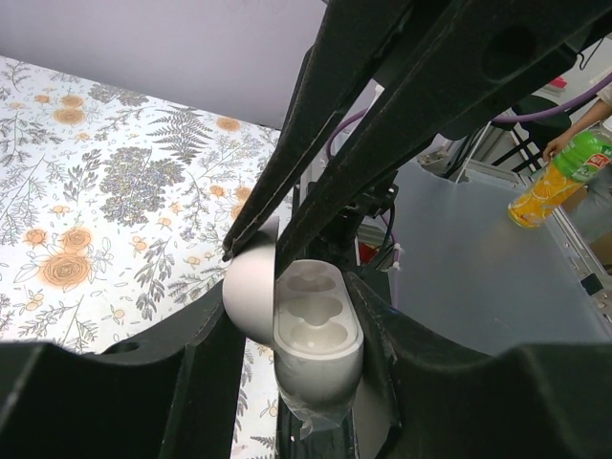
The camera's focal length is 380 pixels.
Q: How much farther from the viewer is point (198, 98) than point (125, 179) in centimetres? Leave out the unit.
A: 19.1
Q: Distance of point (413, 63) from the lens in centimetres? Leave out the unit.
A: 7.4
Q: Which is closer to the camera if you compare point (276, 136) and point (207, 162)?
A: point (207, 162)
